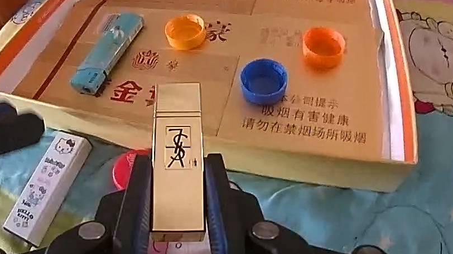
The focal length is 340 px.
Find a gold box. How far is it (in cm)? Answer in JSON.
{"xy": [178, 196], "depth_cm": 10.6}
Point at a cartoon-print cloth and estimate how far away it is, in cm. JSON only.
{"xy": [429, 228], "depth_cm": 13.5}
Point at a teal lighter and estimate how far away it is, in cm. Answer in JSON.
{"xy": [92, 72], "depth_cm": 24.9}
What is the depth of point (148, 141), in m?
0.193
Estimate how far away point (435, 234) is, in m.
0.132
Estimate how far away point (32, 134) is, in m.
0.161
